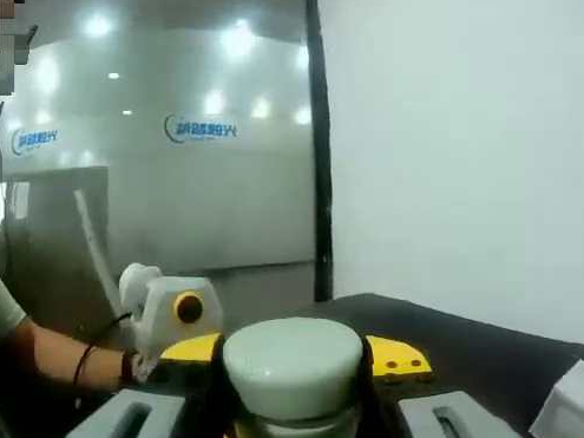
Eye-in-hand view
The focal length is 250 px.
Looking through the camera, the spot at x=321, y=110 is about 87.7 cm away.
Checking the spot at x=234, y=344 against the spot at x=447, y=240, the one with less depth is the spot at x=234, y=344.
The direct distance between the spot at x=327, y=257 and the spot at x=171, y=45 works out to 98.3 cm.
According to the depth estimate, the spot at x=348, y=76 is 75.5 cm from the camera.
